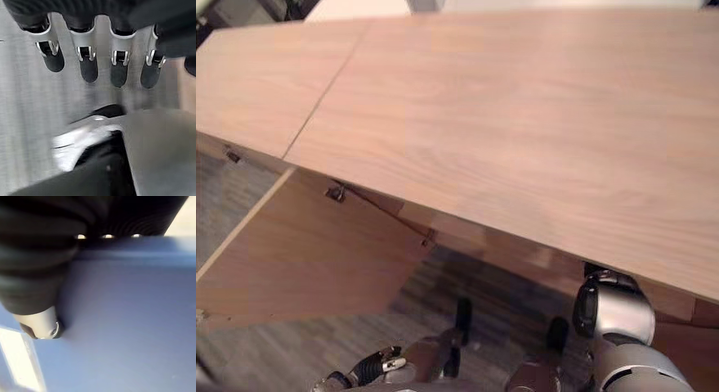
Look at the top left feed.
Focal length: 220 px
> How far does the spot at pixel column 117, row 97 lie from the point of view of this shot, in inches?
I'd estimate 27.1 inches.
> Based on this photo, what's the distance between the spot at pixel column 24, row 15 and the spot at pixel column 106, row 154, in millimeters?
Estimated: 82 millimeters.
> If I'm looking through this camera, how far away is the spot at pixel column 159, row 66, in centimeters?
I'd say 16.1 centimeters.
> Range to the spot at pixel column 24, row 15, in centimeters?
Depth: 9.9 centimeters.
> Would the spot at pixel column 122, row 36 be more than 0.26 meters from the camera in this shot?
no
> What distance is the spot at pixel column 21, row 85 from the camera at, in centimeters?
The spot at pixel column 21, row 85 sits about 65.9 centimeters away.
